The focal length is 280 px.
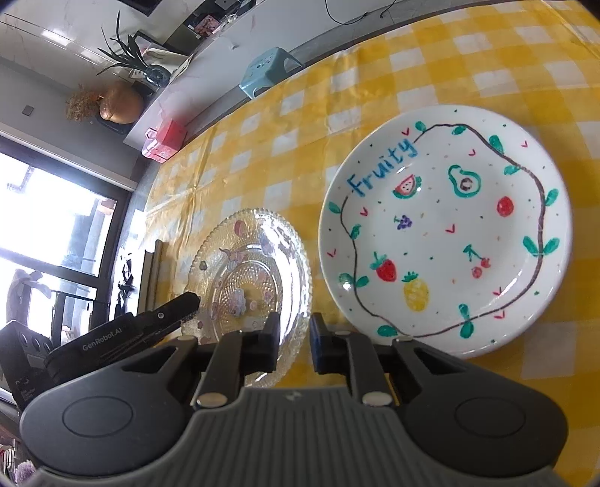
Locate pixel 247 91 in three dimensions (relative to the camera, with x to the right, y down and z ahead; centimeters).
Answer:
(-19.0, -63.9, 98.0)

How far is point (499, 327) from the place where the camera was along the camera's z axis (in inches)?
3.81

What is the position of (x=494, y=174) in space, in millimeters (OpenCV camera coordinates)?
(106, -41, 118)

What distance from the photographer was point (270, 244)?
186 mm

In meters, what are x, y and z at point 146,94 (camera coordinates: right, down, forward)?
(-1.090, -1.160, 1.616)

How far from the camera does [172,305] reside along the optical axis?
0.700 ft

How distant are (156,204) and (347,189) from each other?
14.18 inches

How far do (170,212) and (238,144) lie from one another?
0.478 feet

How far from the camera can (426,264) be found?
5.27 inches

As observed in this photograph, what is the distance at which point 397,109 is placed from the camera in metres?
0.175

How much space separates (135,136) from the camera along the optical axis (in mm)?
1764

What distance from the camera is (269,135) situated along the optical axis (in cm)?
26.5

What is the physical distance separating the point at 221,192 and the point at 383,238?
0.640 feet

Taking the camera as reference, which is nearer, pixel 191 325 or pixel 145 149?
pixel 191 325

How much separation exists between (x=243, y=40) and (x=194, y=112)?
63.1 centimetres

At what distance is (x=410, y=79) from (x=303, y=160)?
0.112 m

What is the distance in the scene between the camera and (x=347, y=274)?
15.7cm

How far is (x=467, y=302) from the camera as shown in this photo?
0.375 feet

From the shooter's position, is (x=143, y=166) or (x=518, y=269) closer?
(x=518, y=269)

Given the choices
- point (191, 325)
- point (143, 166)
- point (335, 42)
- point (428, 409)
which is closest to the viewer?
point (428, 409)

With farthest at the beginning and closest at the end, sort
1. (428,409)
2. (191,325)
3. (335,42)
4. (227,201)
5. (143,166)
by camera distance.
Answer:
1. (143,166)
2. (335,42)
3. (227,201)
4. (191,325)
5. (428,409)

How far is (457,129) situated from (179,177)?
0.369 metres

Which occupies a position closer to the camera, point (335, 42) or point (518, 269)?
point (518, 269)
